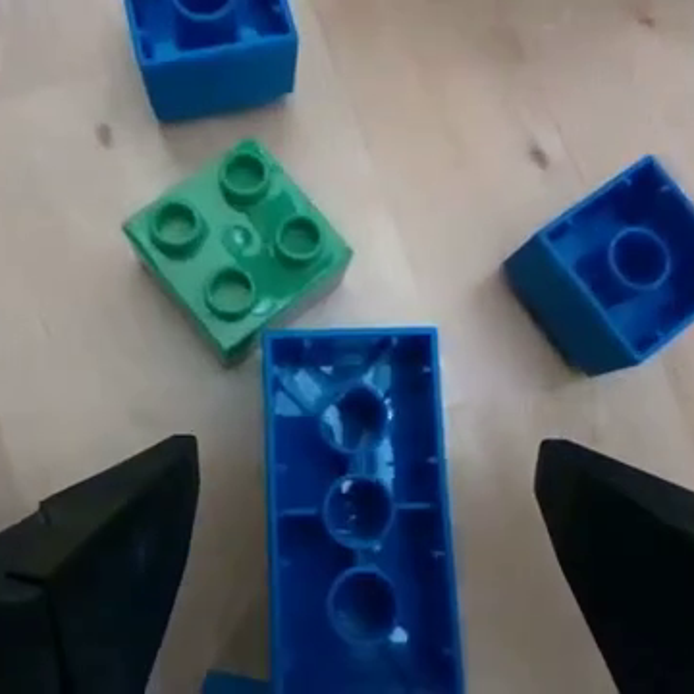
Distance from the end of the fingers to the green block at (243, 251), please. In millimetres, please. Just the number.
43
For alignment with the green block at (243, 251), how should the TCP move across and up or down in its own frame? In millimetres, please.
23 to the left and 34 up
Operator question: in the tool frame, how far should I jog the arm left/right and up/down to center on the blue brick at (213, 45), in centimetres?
3.0 to the left and 6.9 up
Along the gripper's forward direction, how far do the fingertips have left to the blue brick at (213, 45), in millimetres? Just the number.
34
